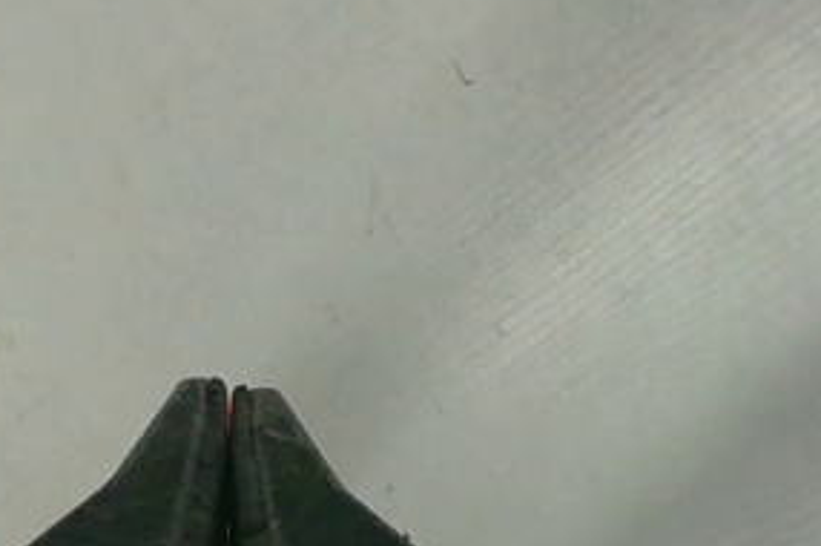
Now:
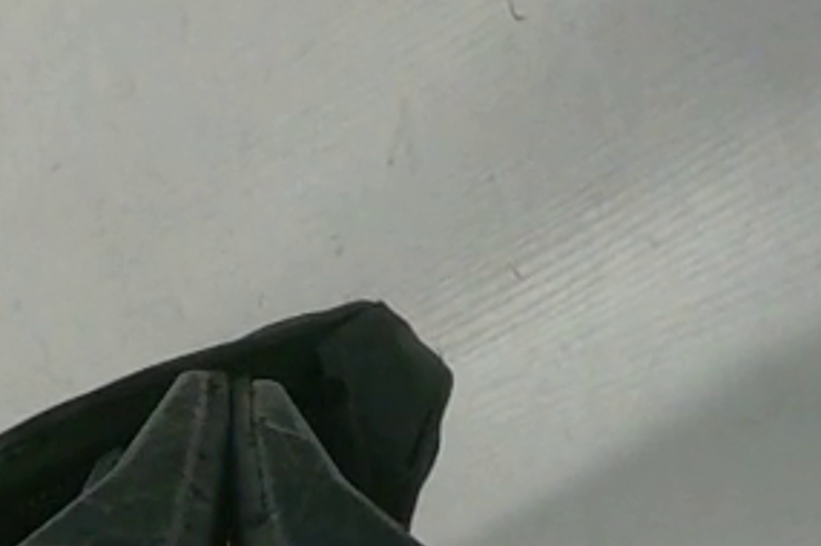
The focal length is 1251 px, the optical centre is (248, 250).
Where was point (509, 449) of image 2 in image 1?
[515, 497]
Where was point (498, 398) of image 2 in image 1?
[497, 448]
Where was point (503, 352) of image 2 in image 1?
[498, 405]
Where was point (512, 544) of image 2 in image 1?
out of view
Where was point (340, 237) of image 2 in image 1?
[333, 305]
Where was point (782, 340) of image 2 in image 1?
[755, 379]
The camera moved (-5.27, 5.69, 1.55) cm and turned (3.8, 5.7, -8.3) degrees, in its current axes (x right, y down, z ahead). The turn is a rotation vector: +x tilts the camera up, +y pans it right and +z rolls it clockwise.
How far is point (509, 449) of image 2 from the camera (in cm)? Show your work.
Same point in image 1: (515, 497)
Lens distortion: small
With the camera's turn undone = (515, 497) rotated by (-3.8, -5.7, 8.3) degrees = (347, 607)
Parallax in x = 347 − 509 = -162 px
Pixels from centre = 347 − 248 = 99 px
Depth = (focal length × move right − pixels from centre × move ahead) ÷ parallax = (1251 × (-5.27) − 99 × 1.55) ÷ (-162) = (-6592.77 − 153.45) ÷ (-162) = -6746.22 ÷ (-162) = 41.6 cm
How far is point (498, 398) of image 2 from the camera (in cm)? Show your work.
Same point in image 1: (497, 448)
Lens distortion: small
With the camera's turn undone = (497, 448) rotated by (-3.8, -5.7, 8.3) degrees = (336, 556)
Parallax in x = 336 − 498 = -162 px
Pixels from centre = 336 − 248 = 88 px
Depth = (focal length × move right − pixels from centre × move ahead) ÷ parallax = (1251 × (-5.27) − 88 × 1.55) ÷ (-162) = (-6592.77 − 136.4) ÷ (-162) = -6729.17 ÷ (-162) = 41.5 cm
